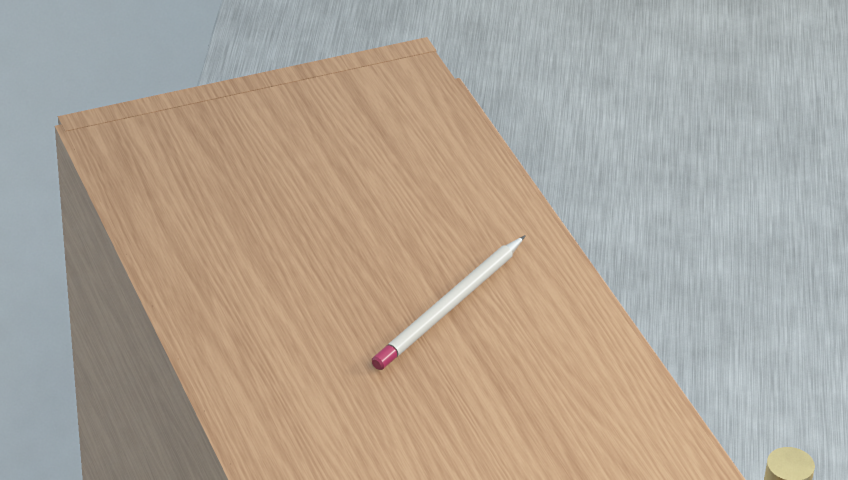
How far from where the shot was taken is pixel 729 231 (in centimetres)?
207.7

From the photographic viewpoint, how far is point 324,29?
7.494 feet

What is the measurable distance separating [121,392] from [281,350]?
148mm

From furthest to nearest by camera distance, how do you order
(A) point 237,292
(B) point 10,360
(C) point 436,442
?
(B) point 10,360, (A) point 237,292, (C) point 436,442

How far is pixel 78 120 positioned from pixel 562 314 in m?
0.276

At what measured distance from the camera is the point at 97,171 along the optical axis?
1.201 meters

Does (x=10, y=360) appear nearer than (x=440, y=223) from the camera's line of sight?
No

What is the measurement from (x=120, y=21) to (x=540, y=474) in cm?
275.2

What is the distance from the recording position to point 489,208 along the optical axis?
3.904 feet

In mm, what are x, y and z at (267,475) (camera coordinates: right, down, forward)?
(-67, 101, 1046)

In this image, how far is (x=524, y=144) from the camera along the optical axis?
7.087 ft

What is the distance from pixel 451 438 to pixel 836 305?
3.273 feet

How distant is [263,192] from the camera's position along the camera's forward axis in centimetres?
119.3

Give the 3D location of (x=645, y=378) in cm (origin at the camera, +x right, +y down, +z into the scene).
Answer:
(10.0, 6.3, 110.1)

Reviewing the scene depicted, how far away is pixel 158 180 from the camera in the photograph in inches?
47.15

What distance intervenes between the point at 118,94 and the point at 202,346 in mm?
2510

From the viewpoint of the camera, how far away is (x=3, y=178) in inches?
134.64

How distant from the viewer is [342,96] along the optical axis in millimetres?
1256

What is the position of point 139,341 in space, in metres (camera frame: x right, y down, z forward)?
(-0.135, 0.048, 1.153)

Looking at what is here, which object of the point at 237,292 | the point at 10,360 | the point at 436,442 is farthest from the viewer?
the point at 10,360

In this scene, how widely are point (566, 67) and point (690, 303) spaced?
0.337 meters
